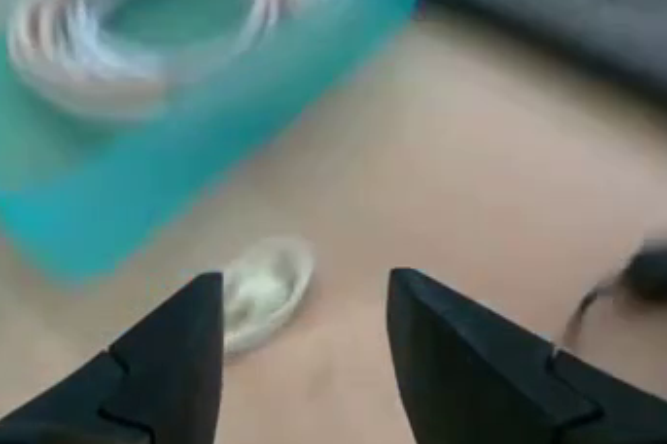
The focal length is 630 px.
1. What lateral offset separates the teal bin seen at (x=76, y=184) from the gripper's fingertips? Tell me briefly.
I'd say 6.3 centimetres to the left.
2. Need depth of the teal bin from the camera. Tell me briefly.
It's about 20.1 centimetres away.
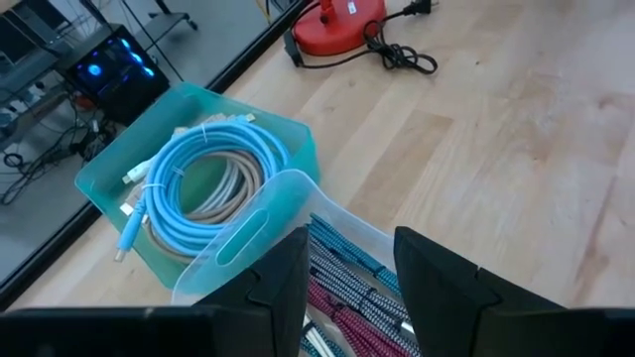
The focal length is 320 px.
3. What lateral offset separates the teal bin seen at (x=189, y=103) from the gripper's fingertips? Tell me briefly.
I'd say 19.6 centimetres to the left.
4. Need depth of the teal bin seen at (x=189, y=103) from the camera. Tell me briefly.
It's about 45.1 centimetres away.
